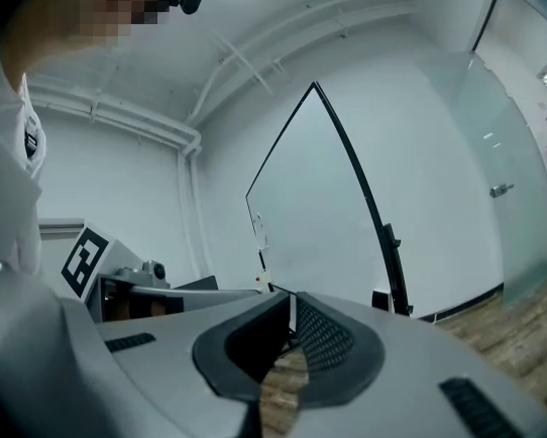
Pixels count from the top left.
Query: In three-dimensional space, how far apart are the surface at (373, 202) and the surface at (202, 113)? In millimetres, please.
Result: ~2574 millimetres
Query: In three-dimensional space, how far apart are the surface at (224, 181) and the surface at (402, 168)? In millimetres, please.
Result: ~1945 millimetres
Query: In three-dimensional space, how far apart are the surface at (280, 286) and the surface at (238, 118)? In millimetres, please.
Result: ~2150 millimetres
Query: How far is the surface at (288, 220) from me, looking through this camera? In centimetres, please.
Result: Estimated at 83.0 centimetres.
